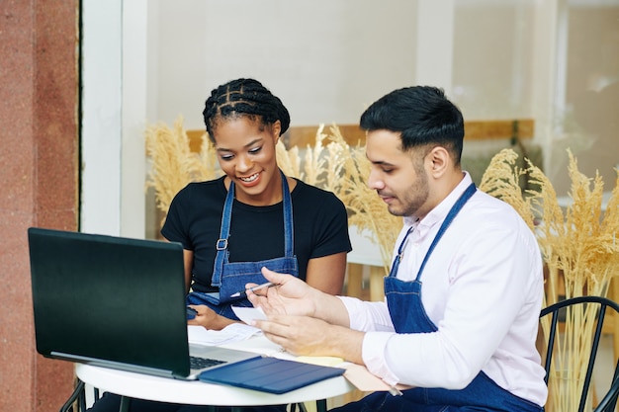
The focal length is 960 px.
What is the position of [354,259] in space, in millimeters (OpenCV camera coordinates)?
(183, 217, 3906)

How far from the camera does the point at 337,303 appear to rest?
2.46 metres

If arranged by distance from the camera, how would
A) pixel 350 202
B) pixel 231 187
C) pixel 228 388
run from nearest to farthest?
pixel 228 388
pixel 231 187
pixel 350 202

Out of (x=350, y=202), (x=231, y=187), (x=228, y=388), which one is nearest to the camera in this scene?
(x=228, y=388)

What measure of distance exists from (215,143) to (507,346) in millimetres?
1175

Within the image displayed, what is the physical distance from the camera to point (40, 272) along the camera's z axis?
83.6 inches

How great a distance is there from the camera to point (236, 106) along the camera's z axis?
9.55 ft

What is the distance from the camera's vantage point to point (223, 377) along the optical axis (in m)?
2.00

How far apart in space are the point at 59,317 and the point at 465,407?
93 cm

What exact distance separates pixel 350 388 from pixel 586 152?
1756 millimetres

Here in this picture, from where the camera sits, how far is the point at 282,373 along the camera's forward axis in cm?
205

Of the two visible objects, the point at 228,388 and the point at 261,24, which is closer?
the point at 228,388

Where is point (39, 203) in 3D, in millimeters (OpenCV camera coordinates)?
(-1107, -12, 3928)

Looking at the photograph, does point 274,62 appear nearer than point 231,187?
No

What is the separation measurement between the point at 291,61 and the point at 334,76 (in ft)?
0.72

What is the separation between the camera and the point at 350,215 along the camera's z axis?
389 cm

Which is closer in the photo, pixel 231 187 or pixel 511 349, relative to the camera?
pixel 511 349

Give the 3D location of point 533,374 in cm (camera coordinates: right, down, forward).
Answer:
(52, 39, 223)

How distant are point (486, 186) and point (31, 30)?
1.92 metres

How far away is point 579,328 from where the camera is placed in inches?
134

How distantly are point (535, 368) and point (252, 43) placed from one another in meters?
2.29

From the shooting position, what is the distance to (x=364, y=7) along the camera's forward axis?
3.86 meters

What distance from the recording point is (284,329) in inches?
86.1
